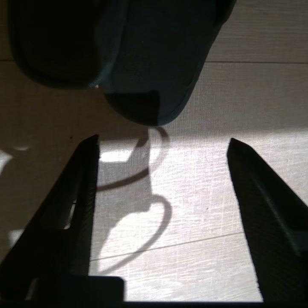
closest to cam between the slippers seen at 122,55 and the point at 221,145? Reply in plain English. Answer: The slippers seen at 122,55 is the nearer one.
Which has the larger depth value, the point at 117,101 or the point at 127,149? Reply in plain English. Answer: The point at 127,149 is deeper.
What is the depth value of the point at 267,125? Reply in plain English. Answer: I'd estimate 32.0 cm.
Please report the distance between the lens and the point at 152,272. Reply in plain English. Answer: Roughly 31.9 cm.
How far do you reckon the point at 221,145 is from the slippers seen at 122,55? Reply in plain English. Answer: Estimated: 14.8 cm.
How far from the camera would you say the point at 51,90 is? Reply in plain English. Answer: Approximately 23.0 cm.
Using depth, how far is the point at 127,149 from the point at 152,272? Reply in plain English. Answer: They're about 15.2 cm apart.
